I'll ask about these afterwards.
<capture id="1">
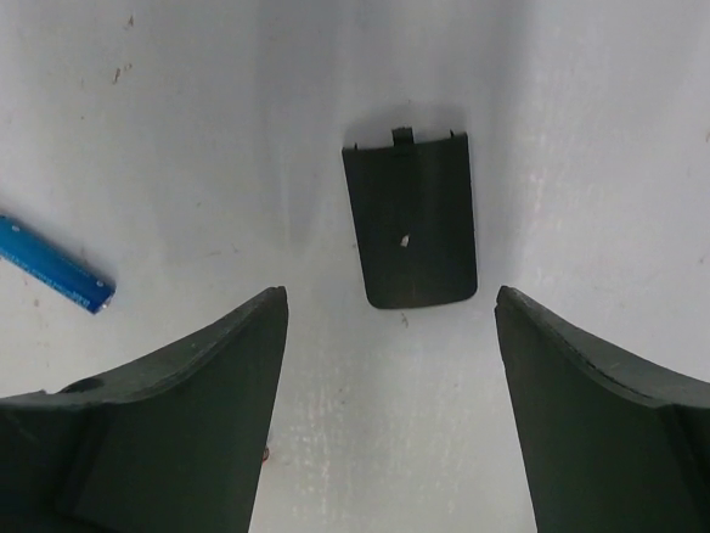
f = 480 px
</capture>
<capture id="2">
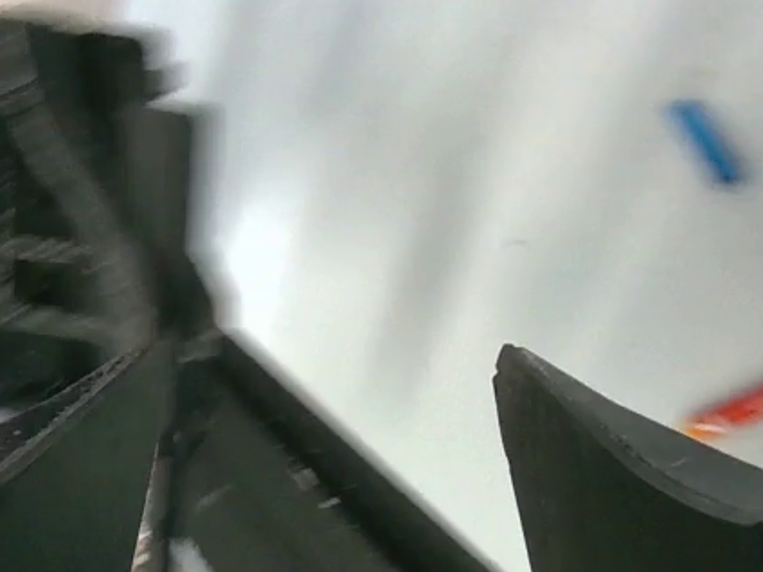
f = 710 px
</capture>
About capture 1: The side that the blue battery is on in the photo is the left.
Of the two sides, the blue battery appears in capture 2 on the right.
